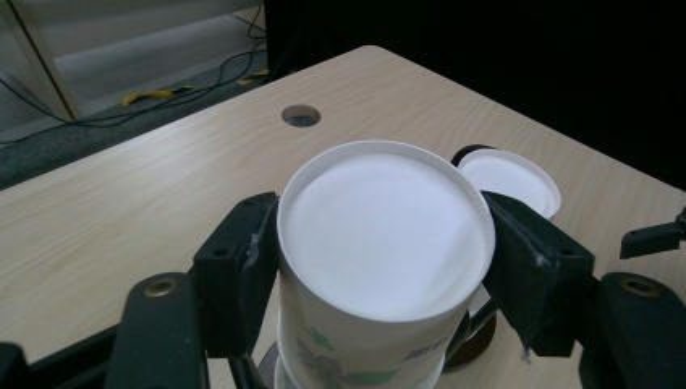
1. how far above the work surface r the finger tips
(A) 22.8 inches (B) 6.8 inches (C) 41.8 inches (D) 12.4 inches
(B)
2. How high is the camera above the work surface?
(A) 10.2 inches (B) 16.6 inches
(A)
